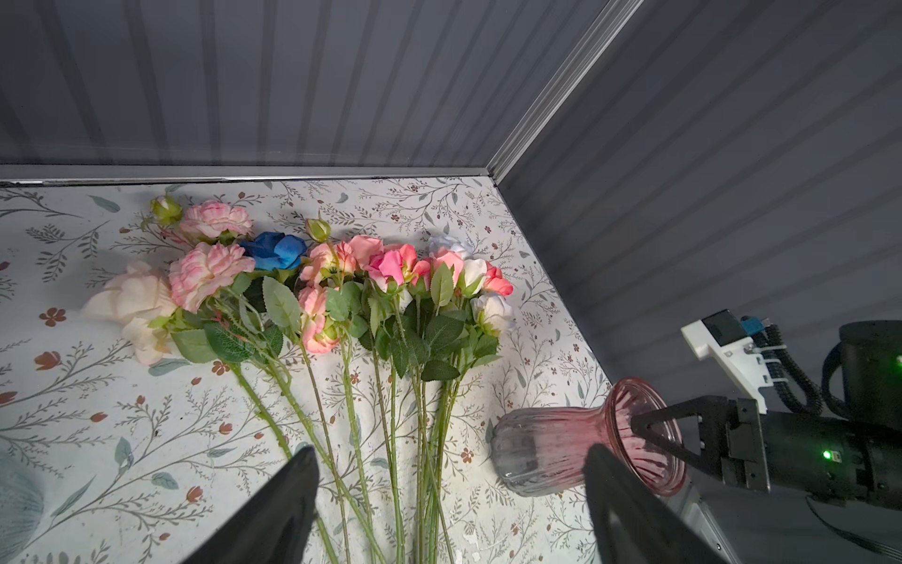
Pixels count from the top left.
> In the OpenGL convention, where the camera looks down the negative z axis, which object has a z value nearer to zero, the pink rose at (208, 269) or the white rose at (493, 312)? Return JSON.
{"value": "the pink rose"}
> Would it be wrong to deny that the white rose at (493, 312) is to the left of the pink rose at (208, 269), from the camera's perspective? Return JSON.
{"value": "no"}
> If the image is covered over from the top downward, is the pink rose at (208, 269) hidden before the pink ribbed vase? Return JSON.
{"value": "yes"}
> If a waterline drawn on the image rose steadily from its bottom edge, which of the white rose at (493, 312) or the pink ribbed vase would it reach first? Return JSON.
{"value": "the pink ribbed vase"}
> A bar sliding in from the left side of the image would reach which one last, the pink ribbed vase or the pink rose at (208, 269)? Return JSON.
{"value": "the pink ribbed vase"}
